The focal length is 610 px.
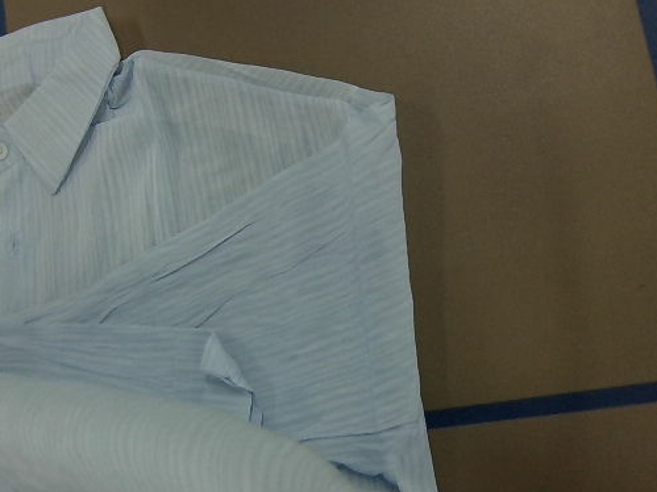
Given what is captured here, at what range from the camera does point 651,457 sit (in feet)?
1.011

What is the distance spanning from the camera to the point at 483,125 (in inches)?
13.35

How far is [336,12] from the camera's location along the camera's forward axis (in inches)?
14.31

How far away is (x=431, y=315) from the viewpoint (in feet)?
1.107

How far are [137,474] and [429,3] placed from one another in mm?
289

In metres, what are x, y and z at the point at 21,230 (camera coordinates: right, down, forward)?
(-0.206, -0.010, 0.399)

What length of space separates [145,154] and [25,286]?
0.121m

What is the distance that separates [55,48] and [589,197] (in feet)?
1.138

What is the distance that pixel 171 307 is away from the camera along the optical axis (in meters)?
0.370

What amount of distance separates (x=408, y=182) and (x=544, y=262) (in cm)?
8.4

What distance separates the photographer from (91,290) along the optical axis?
384 mm

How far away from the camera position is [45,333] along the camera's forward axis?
0.387 metres

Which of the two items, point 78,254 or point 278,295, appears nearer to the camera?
point 278,295

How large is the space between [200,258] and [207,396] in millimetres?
82

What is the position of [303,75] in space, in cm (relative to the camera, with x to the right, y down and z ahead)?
(-1.5, -10.2, 36.2)

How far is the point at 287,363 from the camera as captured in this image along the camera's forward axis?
0.350m

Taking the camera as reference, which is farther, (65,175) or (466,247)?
(65,175)

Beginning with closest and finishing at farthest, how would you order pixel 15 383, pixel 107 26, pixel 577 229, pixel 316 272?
pixel 15 383, pixel 577 229, pixel 316 272, pixel 107 26

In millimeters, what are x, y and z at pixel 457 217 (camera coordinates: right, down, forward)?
(71, -16, 338)

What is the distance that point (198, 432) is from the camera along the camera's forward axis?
0.209 metres

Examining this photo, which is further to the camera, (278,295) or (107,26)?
(107,26)

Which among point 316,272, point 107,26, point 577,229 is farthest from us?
point 107,26

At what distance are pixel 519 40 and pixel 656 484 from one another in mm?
239
